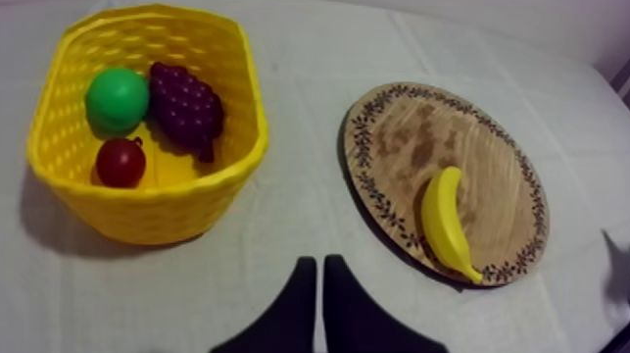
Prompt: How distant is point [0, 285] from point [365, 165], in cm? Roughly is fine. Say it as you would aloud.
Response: forty centimetres

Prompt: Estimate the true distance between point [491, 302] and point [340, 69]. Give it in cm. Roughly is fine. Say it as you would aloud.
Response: thirty-six centimetres

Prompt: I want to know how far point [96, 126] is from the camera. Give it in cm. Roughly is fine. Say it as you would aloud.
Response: thirty-four centimetres

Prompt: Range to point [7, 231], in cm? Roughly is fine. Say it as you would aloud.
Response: twenty-eight centimetres

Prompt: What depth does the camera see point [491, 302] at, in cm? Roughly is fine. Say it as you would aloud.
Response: thirty-four centimetres

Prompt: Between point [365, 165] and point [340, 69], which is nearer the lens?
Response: point [365, 165]

